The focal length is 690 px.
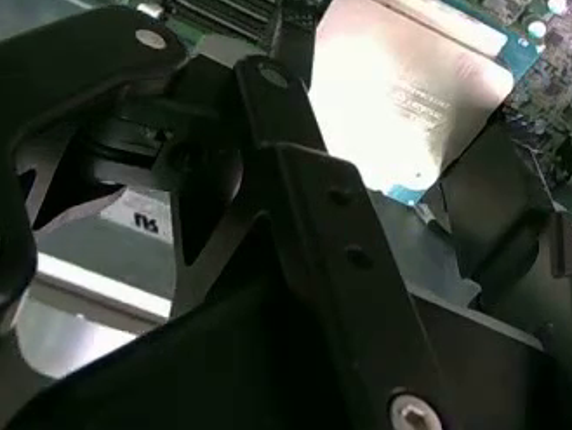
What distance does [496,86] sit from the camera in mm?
139

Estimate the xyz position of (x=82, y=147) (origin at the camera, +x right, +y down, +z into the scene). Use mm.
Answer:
(-29, -10, 100)

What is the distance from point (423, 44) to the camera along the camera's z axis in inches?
5.27

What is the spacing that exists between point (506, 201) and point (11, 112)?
0.09 meters

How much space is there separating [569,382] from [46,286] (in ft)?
0.51

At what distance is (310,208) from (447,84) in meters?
0.07

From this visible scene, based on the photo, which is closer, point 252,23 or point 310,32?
point 310,32

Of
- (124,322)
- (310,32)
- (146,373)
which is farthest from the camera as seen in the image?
(124,322)

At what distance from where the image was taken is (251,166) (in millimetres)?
93

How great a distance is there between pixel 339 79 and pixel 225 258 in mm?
61

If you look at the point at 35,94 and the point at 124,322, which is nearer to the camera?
the point at 35,94

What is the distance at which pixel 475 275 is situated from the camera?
0.434 feet

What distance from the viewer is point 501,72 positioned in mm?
137

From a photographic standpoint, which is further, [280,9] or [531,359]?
[280,9]

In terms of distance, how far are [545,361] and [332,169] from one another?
0.04 metres

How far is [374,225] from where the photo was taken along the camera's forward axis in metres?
0.08

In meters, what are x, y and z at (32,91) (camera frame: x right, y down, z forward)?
(-0.030, -0.015, 0.083)

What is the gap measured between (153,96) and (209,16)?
0.697 feet

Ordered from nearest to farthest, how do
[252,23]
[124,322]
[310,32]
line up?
[310,32], [124,322], [252,23]

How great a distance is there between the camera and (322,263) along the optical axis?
7.4 centimetres

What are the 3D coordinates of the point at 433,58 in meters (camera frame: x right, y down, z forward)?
(0.030, -0.032, 0.136)

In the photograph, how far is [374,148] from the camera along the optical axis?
0.15 m

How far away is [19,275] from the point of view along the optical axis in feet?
0.21
